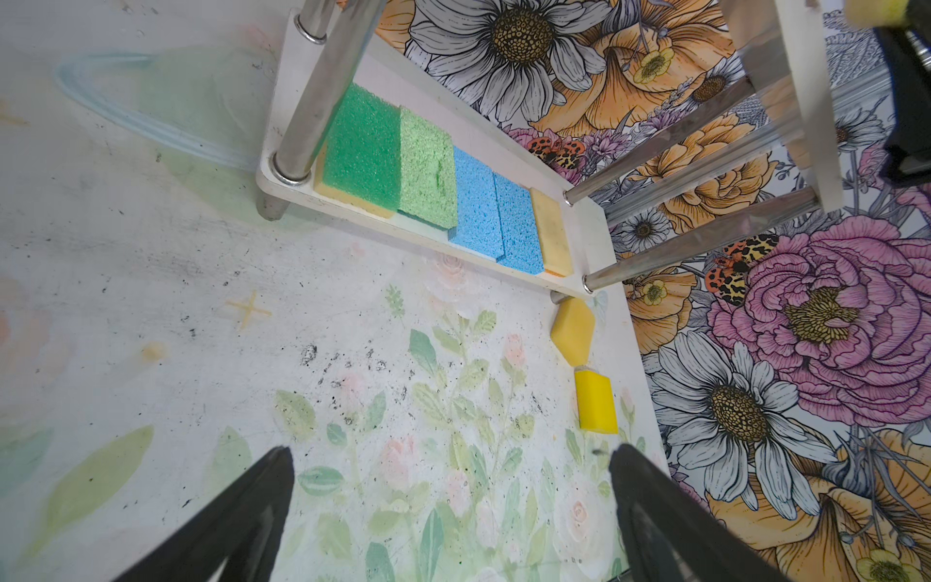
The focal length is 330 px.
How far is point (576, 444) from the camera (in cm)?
49.6
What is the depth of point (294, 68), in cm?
29.3
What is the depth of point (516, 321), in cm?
49.3
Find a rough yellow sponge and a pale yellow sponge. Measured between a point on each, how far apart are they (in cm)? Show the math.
Rough yellow sponge: pixel (573, 326), depth ~ 55.5 cm
Pale yellow sponge: pixel (554, 243), depth ~ 46.6 cm
Gap across the image ~ 13.6 cm
Depth gap = 55.5 - 46.6 = 8.9 cm
Total distance = sqrt(gap across the image**2 + depth gap**2) = sqrt(13.6**2 + 8.9**2) = 16.3 cm
